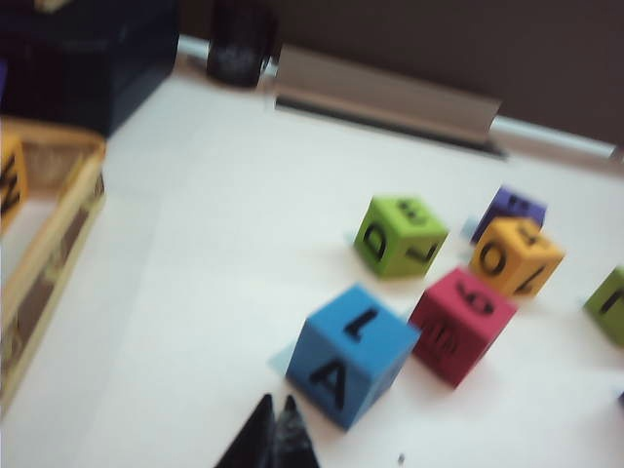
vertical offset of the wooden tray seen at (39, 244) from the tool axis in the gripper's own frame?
Move 4.2cm down.
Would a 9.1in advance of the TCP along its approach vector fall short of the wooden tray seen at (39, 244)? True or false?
False.
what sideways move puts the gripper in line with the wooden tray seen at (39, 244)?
Maybe 14.4cm to the left.
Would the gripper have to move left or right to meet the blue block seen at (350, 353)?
From what I can see, right.
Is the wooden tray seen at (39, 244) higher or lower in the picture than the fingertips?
In the picture, the wooden tray seen at (39, 244) appears higher than the fingertips.
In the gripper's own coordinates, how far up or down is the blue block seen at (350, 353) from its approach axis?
The gripper should go 8.6cm down.
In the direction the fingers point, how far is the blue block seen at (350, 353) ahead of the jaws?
Close to 10.7cm.
